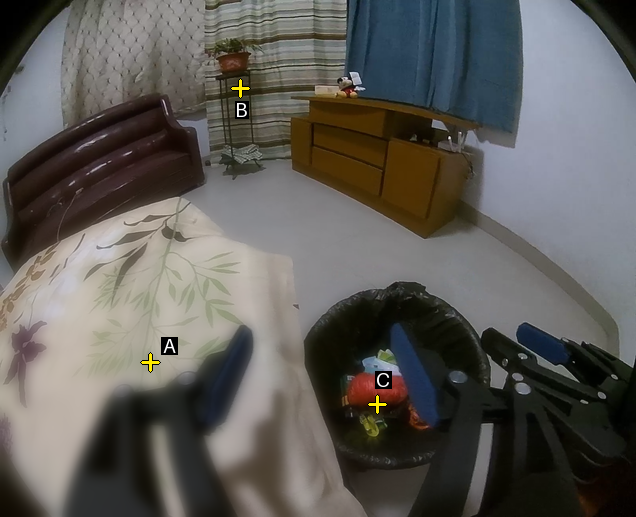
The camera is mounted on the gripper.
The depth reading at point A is 0.14 m.
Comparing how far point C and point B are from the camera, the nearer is point C.
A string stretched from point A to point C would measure 0.27 m.
